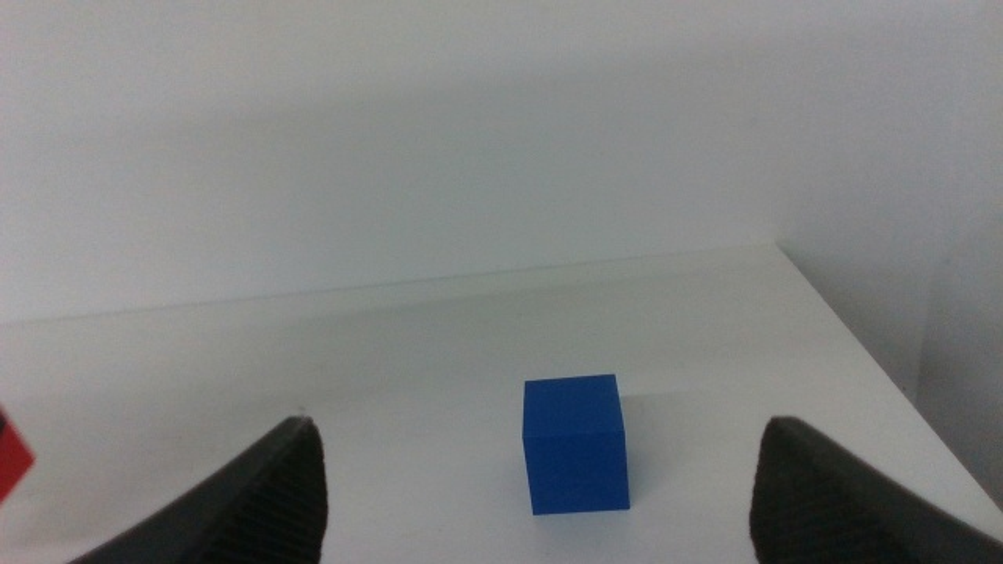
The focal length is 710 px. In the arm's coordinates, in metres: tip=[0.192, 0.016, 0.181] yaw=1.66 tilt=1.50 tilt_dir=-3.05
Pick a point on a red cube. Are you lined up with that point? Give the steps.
Red cube: at (8, 456)
Where the gripper would land if lowered vertically: below the image
Offset right in the image: about -0.264 m
Offset up in the image: about 0.188 m
Image right, in the arm's axes = (cos(yaw), sin(yaw)) = (cos(1.66), sin(1.66)) = (-0.089, 0.996)
Image up, in the arm's axes = (-sin(yaw), cos(yaw)) = (-0.996, -0.089)
Move = offset right * image right + offset up * image up = -0.264 * (-0.089, 0.996) + 0.188 * (-0.996, -0.089) = (-0.164, -0.280) m
New position = tip + move = (0.192, 0.016) + (-0.164, -0.280) = (0.028, -0.264) m
Length of the move = sqrt((-0.164)^2 + (-0.280)^2) = 0.324 m
Lined up (within 0.02 m)? 0.324 >= 0.02, so no
